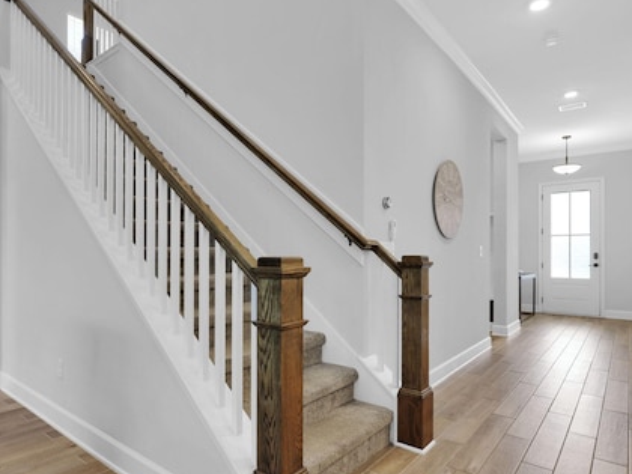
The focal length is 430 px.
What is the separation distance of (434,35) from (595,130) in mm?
4301

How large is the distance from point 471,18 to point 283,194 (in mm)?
2163

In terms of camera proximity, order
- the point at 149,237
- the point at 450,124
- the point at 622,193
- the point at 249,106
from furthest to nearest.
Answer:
1. the point at 622,193
2. the point at 450,124
3. the point at 249,106
4. the point at 149,237

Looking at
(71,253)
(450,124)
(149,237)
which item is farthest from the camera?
(450,124)

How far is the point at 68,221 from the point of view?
260 centimetres

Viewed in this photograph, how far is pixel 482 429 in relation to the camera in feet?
8.60

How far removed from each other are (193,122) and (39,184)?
1185mm

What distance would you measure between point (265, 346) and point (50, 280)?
197cm

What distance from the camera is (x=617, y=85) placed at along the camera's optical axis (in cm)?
485

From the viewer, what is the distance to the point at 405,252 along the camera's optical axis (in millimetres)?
3218

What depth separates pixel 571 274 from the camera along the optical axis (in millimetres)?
7670

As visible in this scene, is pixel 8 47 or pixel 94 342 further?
pixel 8 47

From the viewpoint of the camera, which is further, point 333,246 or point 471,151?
point 471,151

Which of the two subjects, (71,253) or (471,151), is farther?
(471,151)

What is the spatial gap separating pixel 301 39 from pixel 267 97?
0.44 meters

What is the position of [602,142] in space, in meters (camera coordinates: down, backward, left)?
(-1.54, -7.23, -4.69)

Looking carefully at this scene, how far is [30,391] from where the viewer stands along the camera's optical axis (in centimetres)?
291

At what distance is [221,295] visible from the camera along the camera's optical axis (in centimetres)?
168

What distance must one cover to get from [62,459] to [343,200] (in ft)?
6.92

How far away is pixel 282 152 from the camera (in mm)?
2999

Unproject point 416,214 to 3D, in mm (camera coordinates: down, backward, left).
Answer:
(-169, -3358, -768)

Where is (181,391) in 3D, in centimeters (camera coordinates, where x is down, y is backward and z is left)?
(65, -179, 56)

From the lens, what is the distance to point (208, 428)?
166 centimetres
